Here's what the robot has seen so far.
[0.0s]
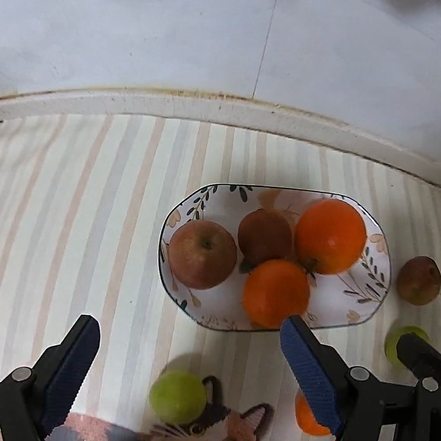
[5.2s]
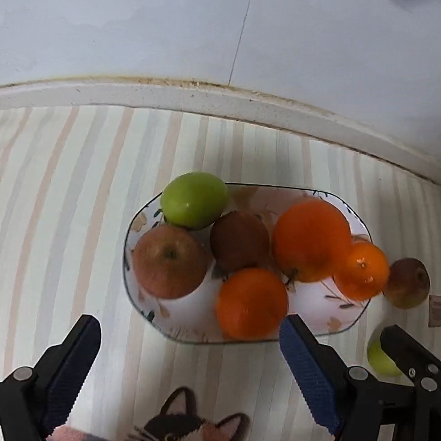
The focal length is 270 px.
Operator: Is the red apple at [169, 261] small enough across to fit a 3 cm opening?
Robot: no
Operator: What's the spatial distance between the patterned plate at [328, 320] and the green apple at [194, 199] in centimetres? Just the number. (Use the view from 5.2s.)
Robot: 19
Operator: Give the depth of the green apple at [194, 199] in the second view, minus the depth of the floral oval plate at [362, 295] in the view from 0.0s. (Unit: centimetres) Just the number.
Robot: -4
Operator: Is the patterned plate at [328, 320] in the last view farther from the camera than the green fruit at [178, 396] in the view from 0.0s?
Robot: yes
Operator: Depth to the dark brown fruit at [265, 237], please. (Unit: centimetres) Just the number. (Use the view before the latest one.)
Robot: 25
